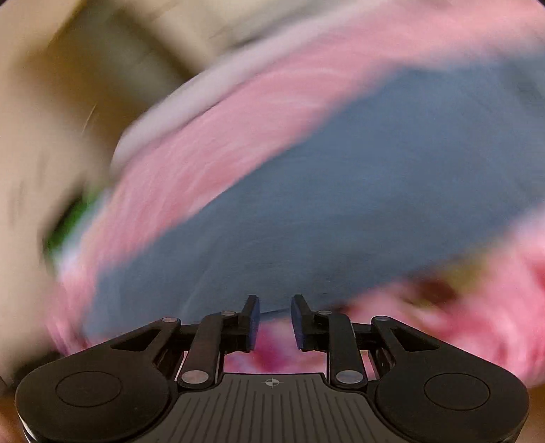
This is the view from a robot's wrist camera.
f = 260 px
Operator: how far away is the spot at pixel (x=215, y=351) from the camera in this shot
Robot: 2.7 inches
Operator: how far away is the spot at pixel (x=87, y=134) from the camera in this shot
Robot: 70.4 inches
Operator: how far away is the spot at pixel (x=351, y=32) from the camera in this shot
Robot: 19.8 inches
Operator: how far away is the spot at pixel (x=149, y=95) from the camera in this shot
Robot: 84.0 inches
Operator: how far away is the spot at pixel (x=256, y=29) from the camera in this shot
Robot: 29.3 inches
Operator: how far away is the spot at pixel (x=81, y=85) from the camera in this shot
Robot: 68.2 inches
Operator: How far off is the spot at pixel (x=351, y=32) from the spot at pixel (x=87, y=134)?
Robot: 87.5 inches
